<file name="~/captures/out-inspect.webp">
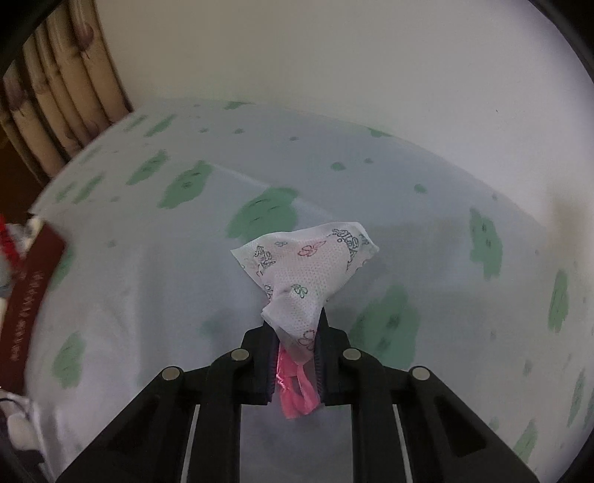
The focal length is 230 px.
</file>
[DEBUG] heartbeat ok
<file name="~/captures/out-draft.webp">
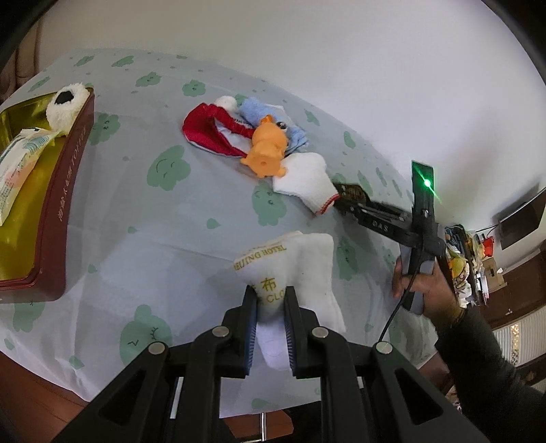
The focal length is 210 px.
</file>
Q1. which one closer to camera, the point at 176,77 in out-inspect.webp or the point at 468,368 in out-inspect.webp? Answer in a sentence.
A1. Of the point at 176,77 in out-inspect.webp and the point at 468,368 in out-inspect.webp, the shallower in depth is the point at 468,368 in out-inspect.webp.

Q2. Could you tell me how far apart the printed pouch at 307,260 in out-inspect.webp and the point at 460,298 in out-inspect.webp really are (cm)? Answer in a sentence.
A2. A string stretched from the printed pouch at 307,260 in out-inspect.webp to the point at 460,298 in out-inspect.webp would measure 10.9 centimeters.

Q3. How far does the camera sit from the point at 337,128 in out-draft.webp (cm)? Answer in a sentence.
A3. The distance from the camera to the point at 337,128 in out-draft.webp is 48.6 centimeters.

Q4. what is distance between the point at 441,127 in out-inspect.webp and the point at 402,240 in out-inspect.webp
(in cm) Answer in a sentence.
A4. The point at 402,240 in out-inspect.webp lies at a distance from the point at 441,127 in out-inspect.webp of about 13.4 centimeters.

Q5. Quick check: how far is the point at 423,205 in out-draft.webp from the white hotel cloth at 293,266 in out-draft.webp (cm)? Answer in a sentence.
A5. The direct distance between the point at 423,205 in out-draft.webp and the white hotel cloth at 293,266 in out-draft.webp works out to 23.4 centimeters.

